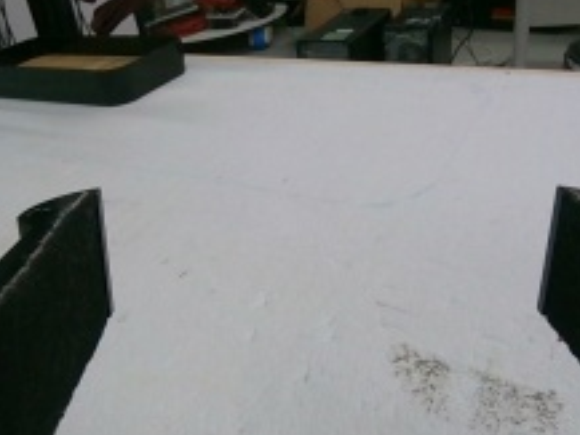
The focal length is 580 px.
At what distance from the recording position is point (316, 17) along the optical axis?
274.3cm

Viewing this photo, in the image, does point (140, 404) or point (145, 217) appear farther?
point (145, 217)

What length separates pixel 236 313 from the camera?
0.223m

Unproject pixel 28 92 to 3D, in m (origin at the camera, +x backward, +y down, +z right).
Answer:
(-0.495, -0.110, -0.230)

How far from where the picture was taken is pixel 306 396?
185mm

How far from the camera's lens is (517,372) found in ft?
0.606

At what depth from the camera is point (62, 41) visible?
58.0 centimetres

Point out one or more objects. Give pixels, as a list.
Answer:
- wooden floor (73, 60)

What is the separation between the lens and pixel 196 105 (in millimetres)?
432

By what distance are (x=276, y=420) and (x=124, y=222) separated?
0.152 metres

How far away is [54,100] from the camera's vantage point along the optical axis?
484mm

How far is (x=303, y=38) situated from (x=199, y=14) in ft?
4.835

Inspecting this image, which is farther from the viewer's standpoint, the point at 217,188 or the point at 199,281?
the point at 217,188

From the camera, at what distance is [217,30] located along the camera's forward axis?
9.463ft

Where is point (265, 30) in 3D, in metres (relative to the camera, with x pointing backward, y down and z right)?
(-3.077, -1.002, -0.132)

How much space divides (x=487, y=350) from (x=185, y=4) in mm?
3225

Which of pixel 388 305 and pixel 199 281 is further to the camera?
pixel 199 281

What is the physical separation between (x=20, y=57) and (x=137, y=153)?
29.8 cm
